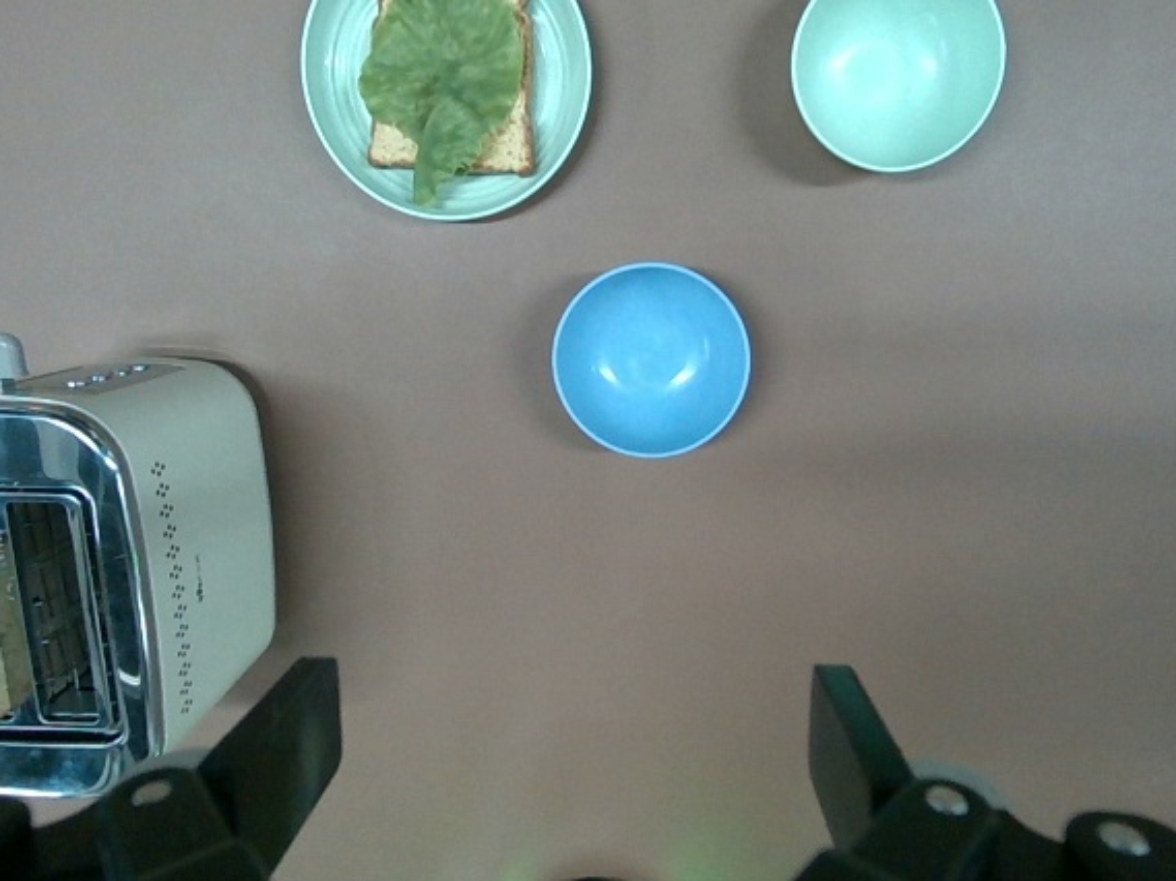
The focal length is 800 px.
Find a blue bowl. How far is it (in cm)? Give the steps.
Location: (650, 354)
Opposite edges: (552, 359), (749, 359)
Size in the image = 749 - 552 = 197 px
Actual size ≈ 13.6 cm
Depth = focal length · actual size / size in the image = 800 · 13.6 / 197 = 55.2 cm
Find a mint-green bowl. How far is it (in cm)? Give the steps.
Location: (898, 56)
Opposite edges: (792, 58), (1005, 58)
Size in the image = 1005 - 792 = 213 px
Actual size ≈ 13.4 cm
Depth = focal length · actual size / size in the image = 800 · 13.4 / 213 = 50.3 cm
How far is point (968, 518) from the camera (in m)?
0.62
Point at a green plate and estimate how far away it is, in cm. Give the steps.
Location: (342, 13)
Opposite edges: (302, 66), (592, 66)
Size in the image = 592 - 302 = 290 px
Actual size ≈ 19.9 cm
Depth = focal length · actual size / size in the image = 800 · 19.9 / 290 = 54.9 cm
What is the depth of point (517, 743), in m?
0.67
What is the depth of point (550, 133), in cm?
56.4
